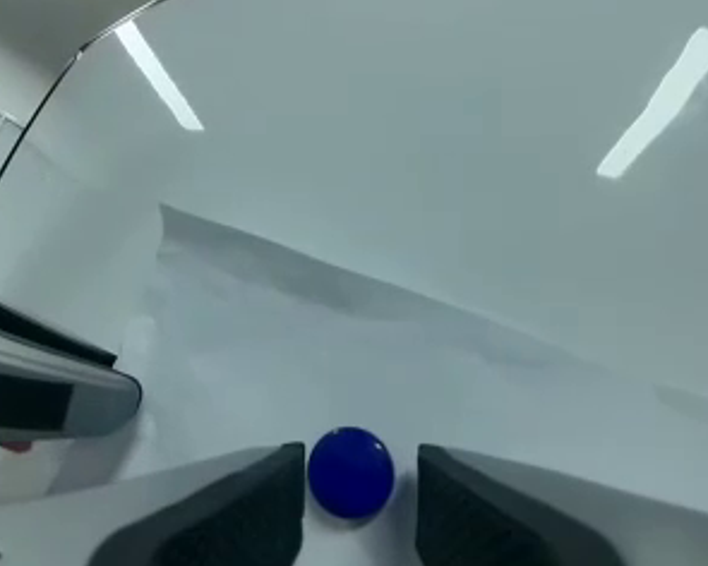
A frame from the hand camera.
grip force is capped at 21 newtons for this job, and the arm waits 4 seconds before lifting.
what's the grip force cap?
21 newtons
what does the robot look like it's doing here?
it seems to be lining up its gripper to grab a small round object.
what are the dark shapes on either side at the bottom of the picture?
the gripper's fingers
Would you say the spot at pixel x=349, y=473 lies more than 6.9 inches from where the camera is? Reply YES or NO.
NO.
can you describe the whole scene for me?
two dark gripper fingers come in from the bottom of the view, with a shiny dark blue round object between their tips. most of the background is a pale, glossy surface with two bright light reflections near the top. a grey and black object pokes in from the left side.
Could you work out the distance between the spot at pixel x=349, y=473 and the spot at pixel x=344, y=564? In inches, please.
Around 1.2 inches.
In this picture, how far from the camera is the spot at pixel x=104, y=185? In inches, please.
Around 9.8 inches.
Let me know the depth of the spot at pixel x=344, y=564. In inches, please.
Around 4.0 inches.
